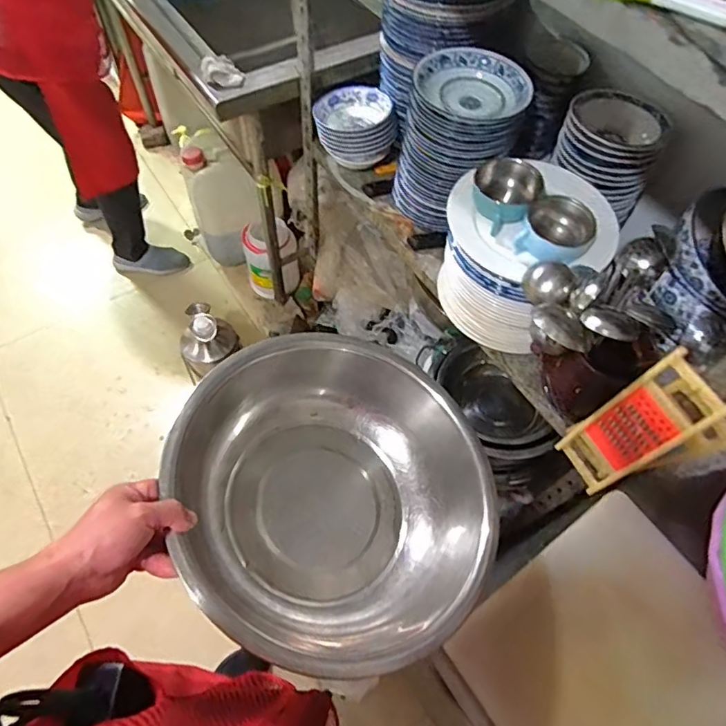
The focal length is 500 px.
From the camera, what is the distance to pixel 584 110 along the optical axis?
0.913m

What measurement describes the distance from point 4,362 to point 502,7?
1.863m

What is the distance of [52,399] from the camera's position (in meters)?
1.689

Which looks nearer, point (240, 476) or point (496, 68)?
point (240, 476)

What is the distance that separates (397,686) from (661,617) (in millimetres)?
855

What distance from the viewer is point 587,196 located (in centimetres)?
86.9

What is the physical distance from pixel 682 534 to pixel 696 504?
0.046 m

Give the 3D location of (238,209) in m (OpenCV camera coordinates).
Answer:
(-0.434, -0.538, 1.749)

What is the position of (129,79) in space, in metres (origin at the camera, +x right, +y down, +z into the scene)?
(-1.030, -1.252, 2.205)

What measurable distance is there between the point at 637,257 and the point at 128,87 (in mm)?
2324

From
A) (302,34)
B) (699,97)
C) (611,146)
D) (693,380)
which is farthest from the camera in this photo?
(302,34)

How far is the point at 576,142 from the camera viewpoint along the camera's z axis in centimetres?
90.6

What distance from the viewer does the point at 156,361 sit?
1.763m

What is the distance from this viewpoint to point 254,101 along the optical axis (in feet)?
3.713

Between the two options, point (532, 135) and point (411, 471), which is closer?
point (411, 471)

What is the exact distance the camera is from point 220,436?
1.870 ft

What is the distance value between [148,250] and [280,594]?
5.625 ft

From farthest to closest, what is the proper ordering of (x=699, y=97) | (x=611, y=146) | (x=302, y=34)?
(x=302, y=34), (x=611, y=146), (x=699, y=97)

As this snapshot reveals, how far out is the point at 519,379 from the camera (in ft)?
3.062

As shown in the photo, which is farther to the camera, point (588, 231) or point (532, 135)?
point (532, 135)

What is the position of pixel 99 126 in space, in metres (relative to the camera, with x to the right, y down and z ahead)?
(-0.759, -0.681, 1.442)

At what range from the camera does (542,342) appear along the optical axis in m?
0.749

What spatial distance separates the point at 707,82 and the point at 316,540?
0.615 metres
